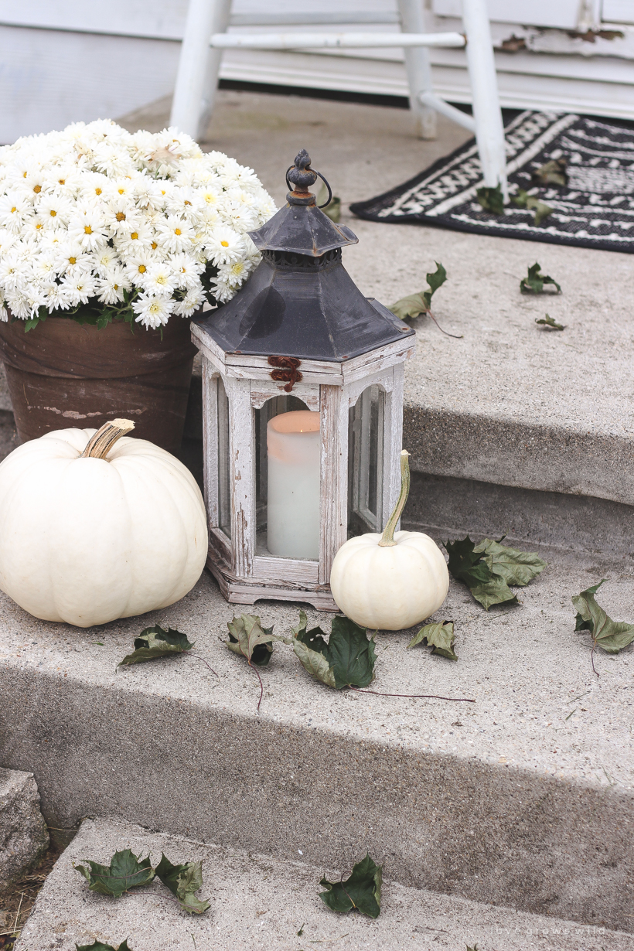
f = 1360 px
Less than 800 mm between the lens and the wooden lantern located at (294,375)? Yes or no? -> No
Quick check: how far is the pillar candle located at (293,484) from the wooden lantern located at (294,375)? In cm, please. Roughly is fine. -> 17 cm
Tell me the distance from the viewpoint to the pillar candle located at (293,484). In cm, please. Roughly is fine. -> 171 cm
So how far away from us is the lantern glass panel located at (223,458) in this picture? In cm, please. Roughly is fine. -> 177 cm
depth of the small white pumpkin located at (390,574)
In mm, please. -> 1609 mm
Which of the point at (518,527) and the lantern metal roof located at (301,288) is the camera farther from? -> The point at (518,527)
